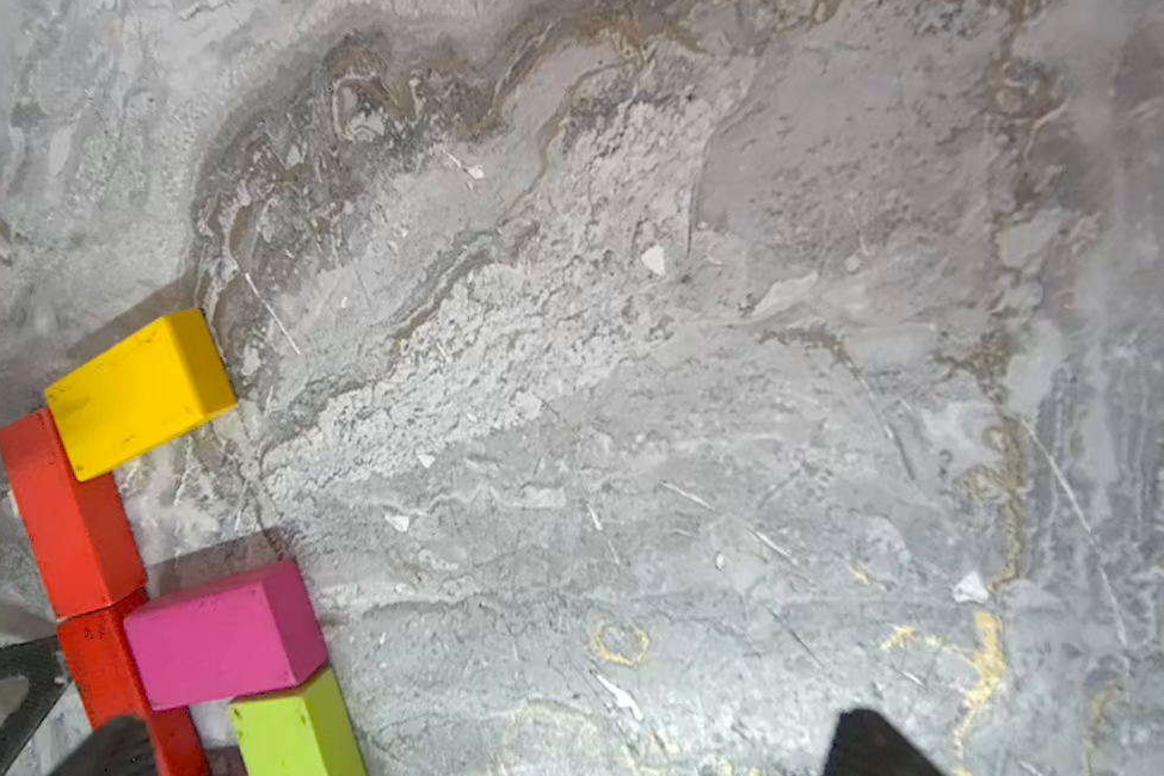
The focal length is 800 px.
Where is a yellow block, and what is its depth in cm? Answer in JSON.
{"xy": [125, 402], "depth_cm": 23.2}
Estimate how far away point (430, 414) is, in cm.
20.6
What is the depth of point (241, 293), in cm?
22.7
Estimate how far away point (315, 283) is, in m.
0.216
